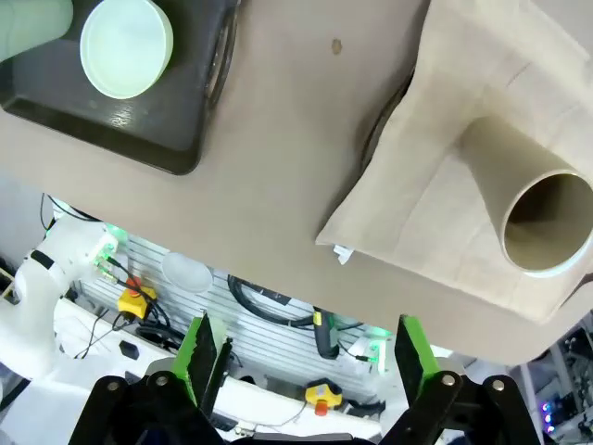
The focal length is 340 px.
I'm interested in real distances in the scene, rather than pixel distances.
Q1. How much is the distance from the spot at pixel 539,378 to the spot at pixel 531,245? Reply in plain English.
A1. The distance of the spot at pixel 539,378 from the spot at pixel 531,245 is about 301.2 centimeters.

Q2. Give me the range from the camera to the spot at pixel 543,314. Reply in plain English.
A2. From the viewpoint of this photo, the spot at pixel 543,314 is 42.1 centimeters away.

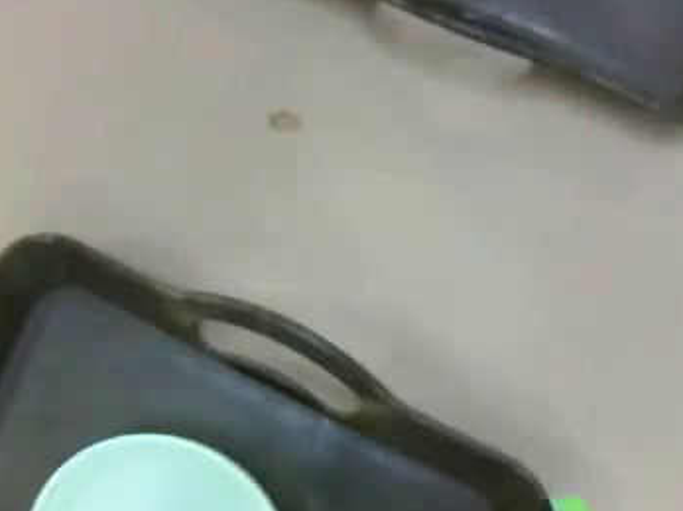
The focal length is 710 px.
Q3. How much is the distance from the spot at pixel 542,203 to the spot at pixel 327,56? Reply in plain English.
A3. The distance of the spot at pixel 542,203 from the spot at pixel 327,56 is about 12.8 centimeters.

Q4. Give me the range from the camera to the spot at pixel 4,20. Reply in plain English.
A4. From the viewpoint of this photo, the spot at pixel 4,20 is 36.3 centimeters away.

